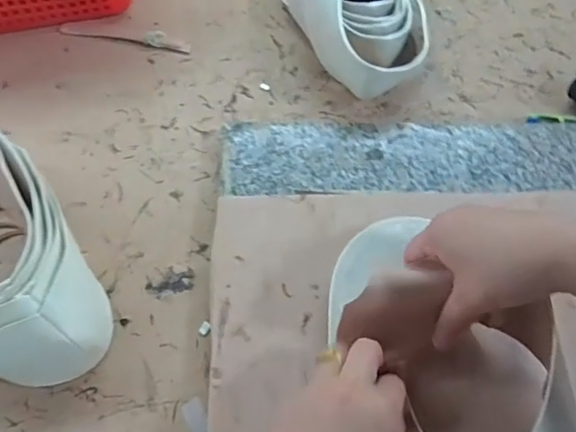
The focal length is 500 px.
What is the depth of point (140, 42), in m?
0.560
